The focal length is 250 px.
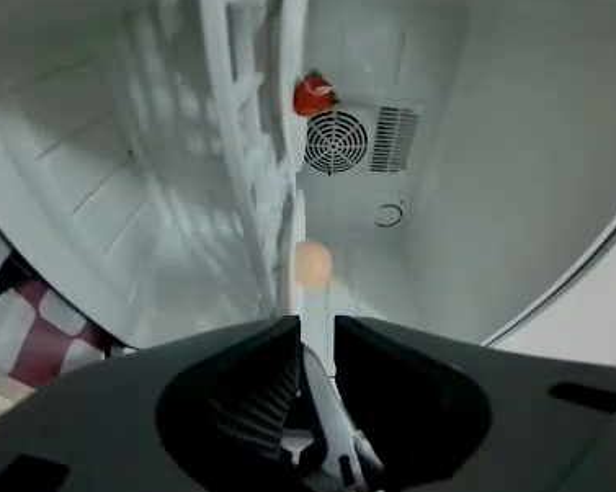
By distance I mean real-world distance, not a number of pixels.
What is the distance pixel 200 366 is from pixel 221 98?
0.080 metres

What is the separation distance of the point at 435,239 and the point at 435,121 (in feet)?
0.470

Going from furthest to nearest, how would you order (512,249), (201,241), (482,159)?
(201,241) → (482,159) → (512,249)

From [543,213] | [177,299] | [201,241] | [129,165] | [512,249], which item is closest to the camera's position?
[543,213]

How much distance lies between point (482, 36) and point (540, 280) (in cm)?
20.9

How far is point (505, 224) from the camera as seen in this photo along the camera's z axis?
16.5 cm

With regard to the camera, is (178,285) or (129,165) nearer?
(129,165)

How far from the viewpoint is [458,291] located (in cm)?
24.1

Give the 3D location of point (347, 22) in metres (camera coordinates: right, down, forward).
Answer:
(0.034, -0.204, 0.167)

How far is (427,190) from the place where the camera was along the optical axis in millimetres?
299

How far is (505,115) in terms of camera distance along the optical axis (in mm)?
142

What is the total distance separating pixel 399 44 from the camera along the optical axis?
17.9 centimetres

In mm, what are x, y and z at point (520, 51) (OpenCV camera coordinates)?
(155, -134, 106)

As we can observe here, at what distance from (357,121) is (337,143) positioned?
0.108ft

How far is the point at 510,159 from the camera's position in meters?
0.148

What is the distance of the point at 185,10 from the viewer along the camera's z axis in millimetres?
163

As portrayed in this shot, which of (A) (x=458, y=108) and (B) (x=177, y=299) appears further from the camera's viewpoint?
(B) (x=177, y=299)

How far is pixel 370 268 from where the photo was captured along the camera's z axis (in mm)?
358

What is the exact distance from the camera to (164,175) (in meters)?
0.320

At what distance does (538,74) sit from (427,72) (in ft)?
0.400

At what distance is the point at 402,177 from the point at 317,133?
12.9cm

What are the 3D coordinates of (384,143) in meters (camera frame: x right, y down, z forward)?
(0.091, -0.120, 0.265)

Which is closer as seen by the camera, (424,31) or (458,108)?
(424,31)
